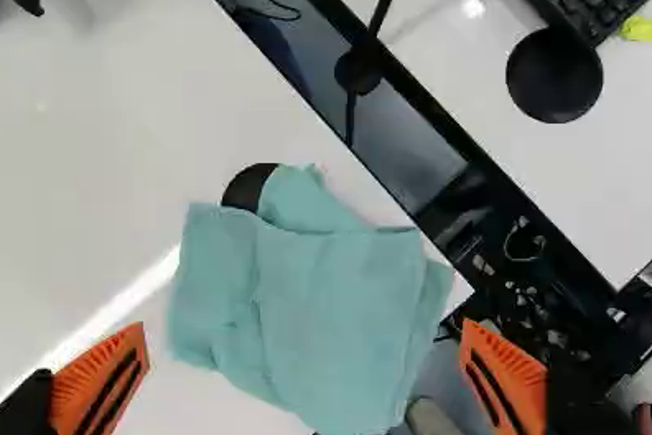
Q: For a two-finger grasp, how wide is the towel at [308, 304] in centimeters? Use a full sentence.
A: From the image, the width of the towel at [308, 304] is estimated at 24.6 cm.
